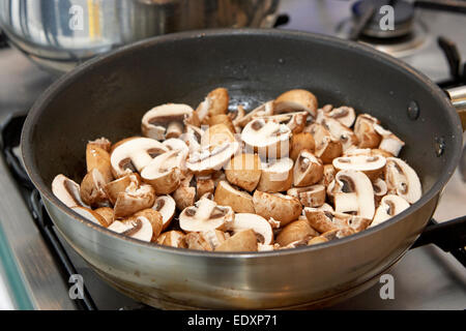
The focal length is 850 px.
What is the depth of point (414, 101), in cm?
57.3
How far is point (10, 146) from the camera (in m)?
0.623
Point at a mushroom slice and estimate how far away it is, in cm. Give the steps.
Location: (335, 220)
Endpoints: (306, 216), (369, 223)
Apparent span = sqrt((369 - 306)^2 + (223 - 216)^2) = 63 px
Actual span: about 3.9 cm
Distance from the camera = focal length * actual span / apparent span = 850 * 3.9 / 63 = 52.6 cm
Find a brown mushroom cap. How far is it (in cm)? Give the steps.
Location: (135, 155)
Endpoints: (112, 164), (161, 143)
Apparent span = sqrt((161 - 112)^2 + (164 - 143)^2) = 53 px
Actual span: about 3.6 cm
Distance from the camera = focal length * actual span / apparent span = 850 * 3.6 / 53 = 57.7 cm
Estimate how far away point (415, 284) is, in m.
0.531
